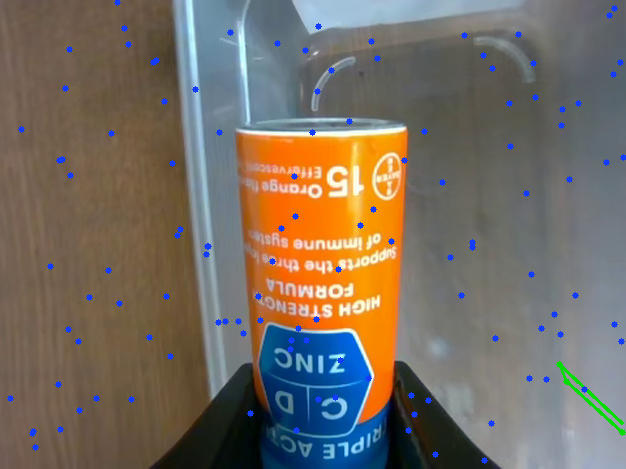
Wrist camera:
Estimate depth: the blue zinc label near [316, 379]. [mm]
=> roughly 70 millimeters
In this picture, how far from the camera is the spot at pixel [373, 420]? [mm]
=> roughly 75 millimeters
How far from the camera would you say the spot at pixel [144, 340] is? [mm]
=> roughly 243 millimeters
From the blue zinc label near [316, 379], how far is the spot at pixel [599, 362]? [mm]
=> roughly 177 millimeters
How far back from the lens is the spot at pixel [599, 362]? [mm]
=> roughly 186 millimeters
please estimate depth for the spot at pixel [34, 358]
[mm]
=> roughly 262 millimeters
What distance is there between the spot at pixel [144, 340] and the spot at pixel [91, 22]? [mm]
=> roughly 179 millimeters
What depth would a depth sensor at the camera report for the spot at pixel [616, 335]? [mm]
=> roughly 183 millimeters
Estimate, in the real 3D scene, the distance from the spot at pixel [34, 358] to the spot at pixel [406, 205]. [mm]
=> roughly 240 millimeters
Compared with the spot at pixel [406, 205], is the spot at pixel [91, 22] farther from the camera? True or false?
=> true
